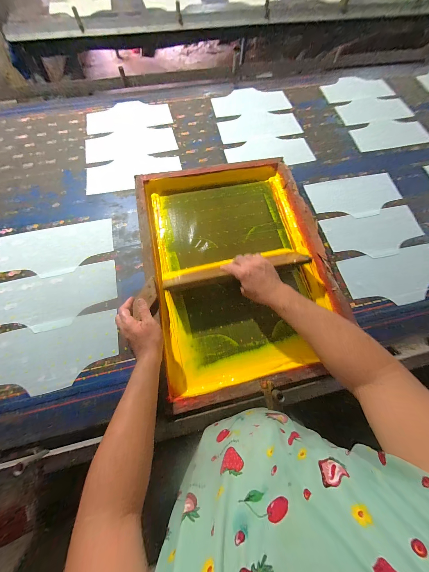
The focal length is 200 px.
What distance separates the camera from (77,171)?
0.722m

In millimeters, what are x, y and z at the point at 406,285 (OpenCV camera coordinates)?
(582, 0, 616)

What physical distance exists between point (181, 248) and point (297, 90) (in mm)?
1007

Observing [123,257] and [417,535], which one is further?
[123,257]

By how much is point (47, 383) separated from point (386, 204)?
3.909 feet

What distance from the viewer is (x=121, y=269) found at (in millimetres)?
596

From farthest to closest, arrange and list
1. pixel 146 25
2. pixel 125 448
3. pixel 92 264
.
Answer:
1. pixel 146 25
2. pixel 92 264
3. pixel 125 448

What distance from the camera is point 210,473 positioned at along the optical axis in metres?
0.322

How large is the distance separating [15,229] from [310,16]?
220.3 cm

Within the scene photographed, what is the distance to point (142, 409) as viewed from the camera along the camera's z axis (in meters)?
0.370

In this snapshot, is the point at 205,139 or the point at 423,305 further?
the point at 205,139

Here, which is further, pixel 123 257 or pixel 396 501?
pixel 123 257

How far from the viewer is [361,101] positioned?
0.920 meters

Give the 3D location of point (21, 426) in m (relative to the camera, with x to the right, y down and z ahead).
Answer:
(-0.448, 0.327, 0.472)

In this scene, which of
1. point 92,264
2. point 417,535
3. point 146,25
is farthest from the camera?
point 146,25

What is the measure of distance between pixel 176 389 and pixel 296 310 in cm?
33.3

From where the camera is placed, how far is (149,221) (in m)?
0.645

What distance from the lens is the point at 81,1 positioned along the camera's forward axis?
1269 millimetres

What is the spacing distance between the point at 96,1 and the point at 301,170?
5.929 feet

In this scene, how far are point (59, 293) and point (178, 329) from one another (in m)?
0.352

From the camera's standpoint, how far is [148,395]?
1.276ft

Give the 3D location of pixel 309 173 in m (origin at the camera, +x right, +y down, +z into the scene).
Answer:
(0.358, -0.425, 0.764)

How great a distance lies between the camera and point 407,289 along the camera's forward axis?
614mm
